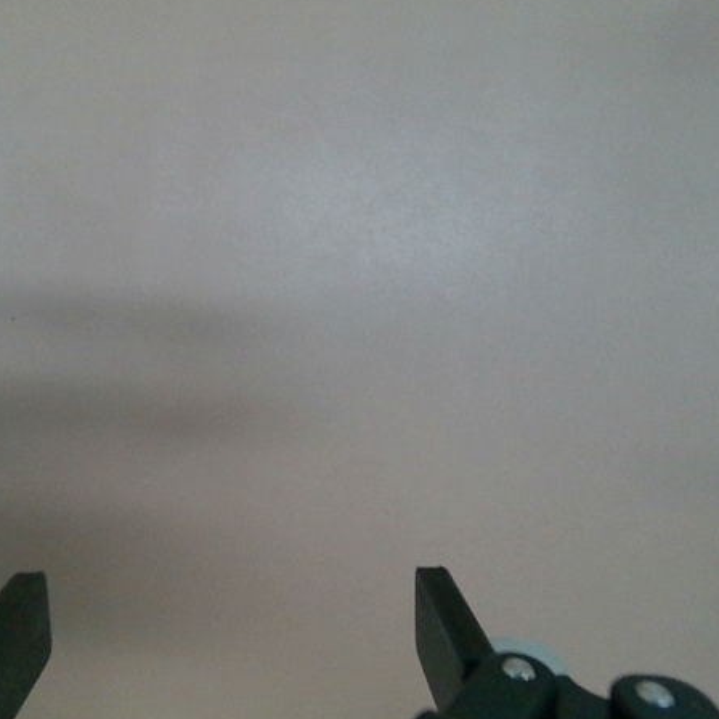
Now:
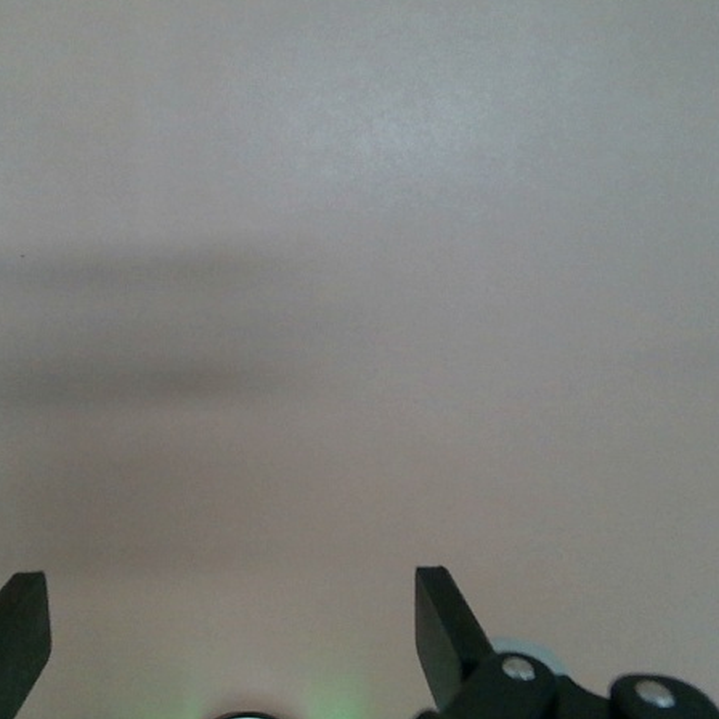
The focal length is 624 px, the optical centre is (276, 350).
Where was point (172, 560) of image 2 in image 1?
[119, 648]
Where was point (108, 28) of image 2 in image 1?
[132, 115]
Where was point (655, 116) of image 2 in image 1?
[641, 263]
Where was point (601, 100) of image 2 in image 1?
[592, 242]
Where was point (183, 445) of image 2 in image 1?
[148, 528]
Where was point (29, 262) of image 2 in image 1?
[19, 325]
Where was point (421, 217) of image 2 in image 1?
[412, 330]
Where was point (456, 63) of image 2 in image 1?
[459, 191]
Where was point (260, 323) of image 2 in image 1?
[242, 414]
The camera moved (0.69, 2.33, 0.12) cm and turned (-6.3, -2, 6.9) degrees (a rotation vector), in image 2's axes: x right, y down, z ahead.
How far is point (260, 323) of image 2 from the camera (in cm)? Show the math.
Same point in image 1: (242, 414)
Lens distortion: small
Without the rotation = (242, 414) rotated by (6.3, 2, -6.9) degrees = (268, 348)
Shift in y = 348 − 323 = 25 px
Pixels from centre = 348 − 350 = -2 px
Depth = (focal length × move down − pixels from centre × move ahead) ÷ shift = (624 × 2.33 − (-2) × 0.12) ÷ 25 = (1453.92 − (-0.24)) ÷ 25 = 1454.16 ÷ 25 = 58.2 cm
